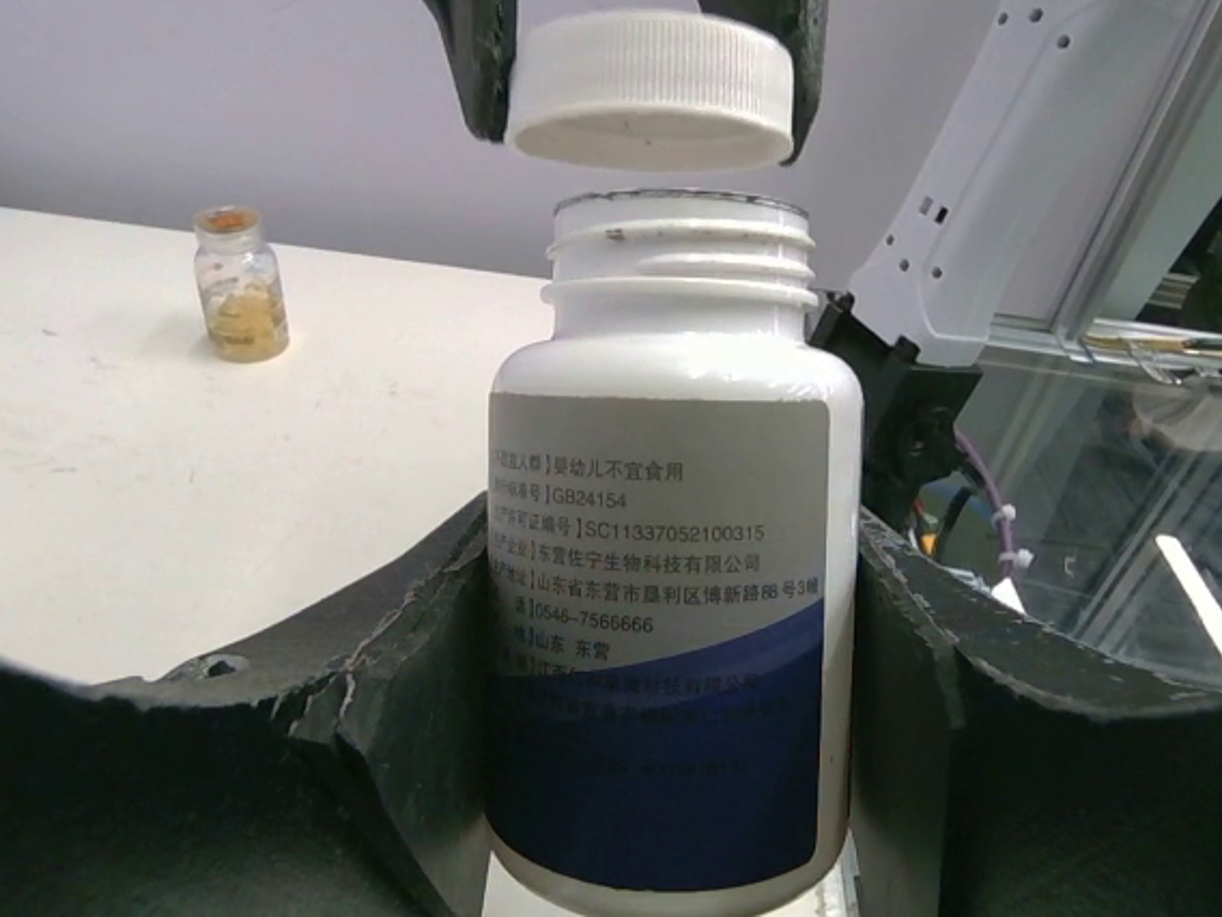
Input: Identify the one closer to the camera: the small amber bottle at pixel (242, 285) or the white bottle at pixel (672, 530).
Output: The white bottle.
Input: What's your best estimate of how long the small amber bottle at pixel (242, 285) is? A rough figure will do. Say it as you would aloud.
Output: Ten centimetres.
